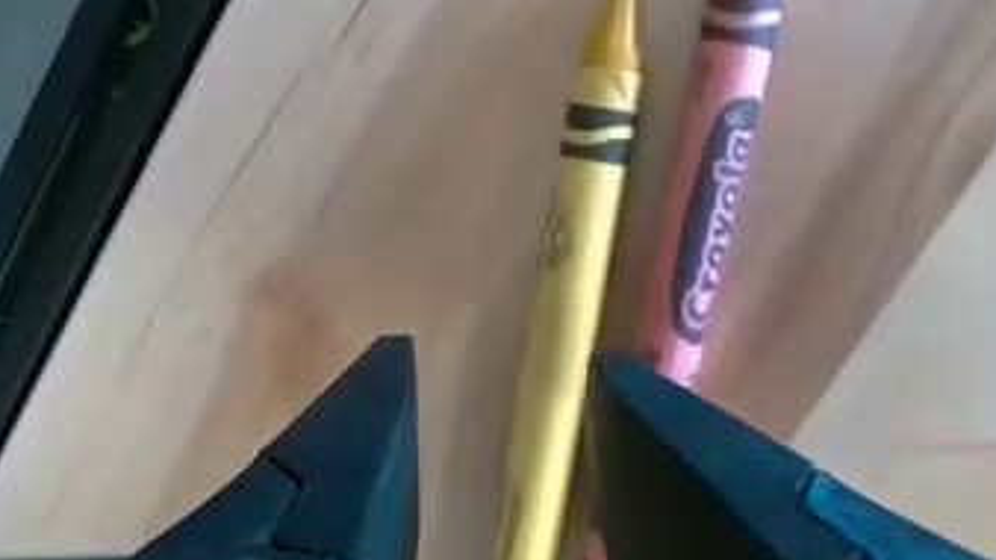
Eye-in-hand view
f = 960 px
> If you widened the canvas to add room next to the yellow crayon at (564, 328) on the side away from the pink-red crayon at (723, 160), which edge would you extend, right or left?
left
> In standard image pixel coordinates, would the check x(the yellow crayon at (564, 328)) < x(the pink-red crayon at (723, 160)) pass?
yes
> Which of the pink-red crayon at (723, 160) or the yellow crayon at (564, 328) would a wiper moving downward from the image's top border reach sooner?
the pink-red crayon
